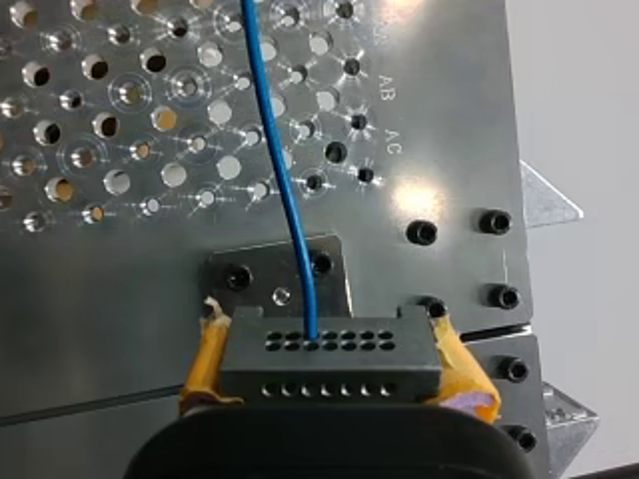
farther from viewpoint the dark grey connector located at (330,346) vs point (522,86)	point (522,86)
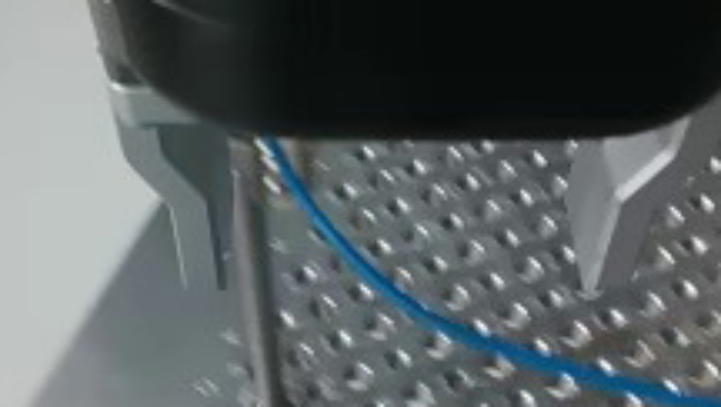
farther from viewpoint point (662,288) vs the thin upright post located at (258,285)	point (662,288)
